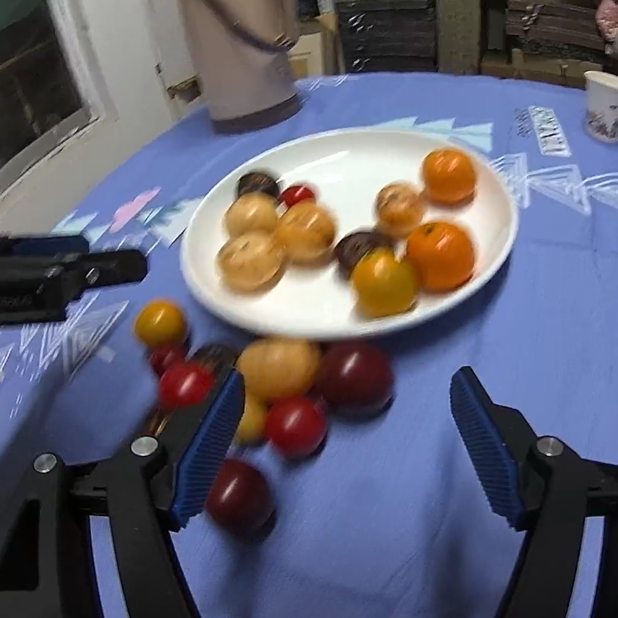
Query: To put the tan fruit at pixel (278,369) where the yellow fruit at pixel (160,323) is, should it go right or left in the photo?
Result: Left
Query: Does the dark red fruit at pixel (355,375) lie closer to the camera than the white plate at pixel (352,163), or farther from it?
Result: Closer
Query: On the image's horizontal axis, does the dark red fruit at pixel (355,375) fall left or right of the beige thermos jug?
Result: Right
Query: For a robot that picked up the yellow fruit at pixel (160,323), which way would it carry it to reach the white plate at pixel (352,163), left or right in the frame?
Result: Right
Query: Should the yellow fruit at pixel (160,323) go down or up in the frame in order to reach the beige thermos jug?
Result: Up
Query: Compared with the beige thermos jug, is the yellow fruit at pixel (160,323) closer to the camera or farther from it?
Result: Closer
